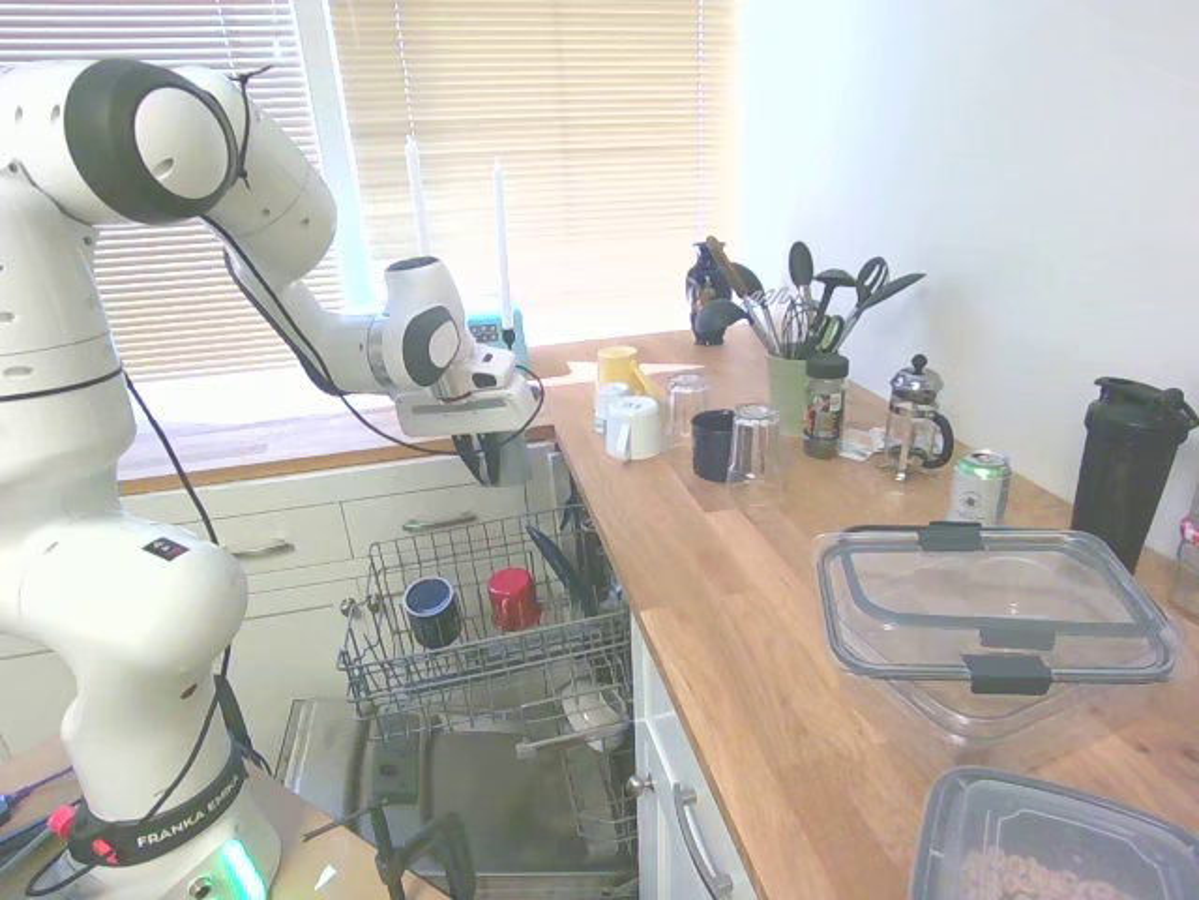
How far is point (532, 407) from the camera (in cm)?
102.2
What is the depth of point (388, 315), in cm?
86.1
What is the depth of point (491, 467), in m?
1.085
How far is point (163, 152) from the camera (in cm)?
48.0
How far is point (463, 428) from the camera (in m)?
1.040
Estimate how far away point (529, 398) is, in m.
1.014
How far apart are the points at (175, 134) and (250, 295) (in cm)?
30.9
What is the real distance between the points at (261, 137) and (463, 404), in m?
0.460
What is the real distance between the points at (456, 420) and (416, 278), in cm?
22.3
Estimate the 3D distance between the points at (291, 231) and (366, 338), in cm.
20.5
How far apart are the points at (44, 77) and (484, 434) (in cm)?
64.0
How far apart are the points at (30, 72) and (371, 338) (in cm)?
39.7
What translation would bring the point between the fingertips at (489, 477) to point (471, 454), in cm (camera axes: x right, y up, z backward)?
-2.2, 3.4, 3.5
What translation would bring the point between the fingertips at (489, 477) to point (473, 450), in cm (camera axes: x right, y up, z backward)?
-1.9, 4.0, 3.9
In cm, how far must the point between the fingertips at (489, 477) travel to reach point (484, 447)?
6.6
